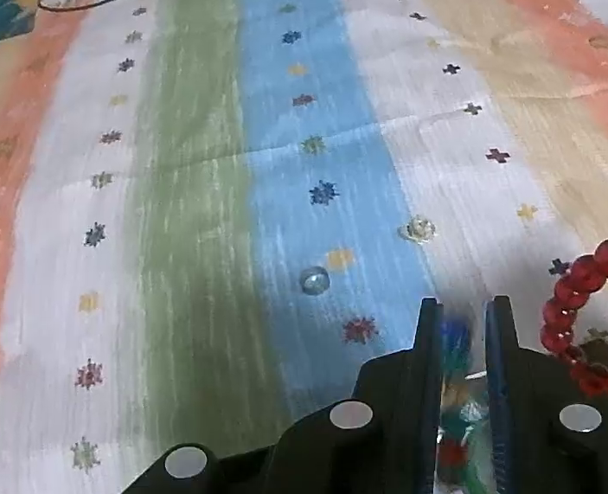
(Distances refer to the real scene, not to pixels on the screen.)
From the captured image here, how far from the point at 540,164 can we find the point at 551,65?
14.8 centimetres

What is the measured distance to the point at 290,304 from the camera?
0.351m

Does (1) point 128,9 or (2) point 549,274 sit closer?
(2) point 549,274

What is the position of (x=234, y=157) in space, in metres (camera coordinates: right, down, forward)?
(-0.060, -0.072, 0.440)

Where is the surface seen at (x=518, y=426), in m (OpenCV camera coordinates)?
(0.034, 0.031, 0.080)

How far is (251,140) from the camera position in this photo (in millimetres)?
451

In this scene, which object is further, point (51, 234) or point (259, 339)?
point (51, 234)

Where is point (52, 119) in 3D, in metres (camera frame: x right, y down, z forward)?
(-0.272, -0.119, 0.503)

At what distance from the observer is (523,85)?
44.8 cm

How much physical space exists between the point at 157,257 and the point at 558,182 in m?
0.310

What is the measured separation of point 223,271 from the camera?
0.372 meters

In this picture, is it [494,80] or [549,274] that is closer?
[549,274]

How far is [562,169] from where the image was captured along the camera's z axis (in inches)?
15.01

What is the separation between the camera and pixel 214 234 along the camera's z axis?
394 mm

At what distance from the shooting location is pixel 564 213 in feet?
1.169

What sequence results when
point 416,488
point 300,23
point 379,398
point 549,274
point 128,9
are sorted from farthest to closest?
point 128,9, point 300,23, point 549,274, point 379,398, point 416,488

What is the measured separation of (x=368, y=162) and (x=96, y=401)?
0.271 metres

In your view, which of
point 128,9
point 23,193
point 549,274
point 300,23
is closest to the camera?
point 549,274

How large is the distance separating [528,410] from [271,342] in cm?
25.9

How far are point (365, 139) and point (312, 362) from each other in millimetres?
198

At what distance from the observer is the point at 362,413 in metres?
0.086

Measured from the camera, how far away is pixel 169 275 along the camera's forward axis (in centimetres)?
37.3

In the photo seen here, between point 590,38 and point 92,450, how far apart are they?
60.0 centimetres
